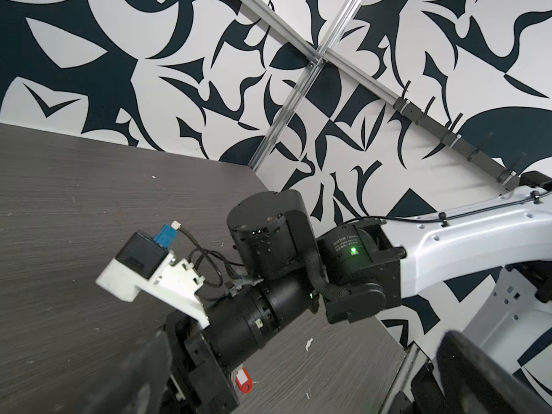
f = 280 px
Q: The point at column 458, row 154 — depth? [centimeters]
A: 66.7 cm
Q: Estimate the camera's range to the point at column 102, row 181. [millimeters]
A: 549 mm
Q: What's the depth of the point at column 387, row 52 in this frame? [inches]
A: 30.5 in
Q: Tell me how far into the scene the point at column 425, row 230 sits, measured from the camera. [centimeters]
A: 25.7 cm
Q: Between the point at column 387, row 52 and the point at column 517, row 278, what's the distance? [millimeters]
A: 679 mm
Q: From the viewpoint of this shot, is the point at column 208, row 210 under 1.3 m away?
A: yes
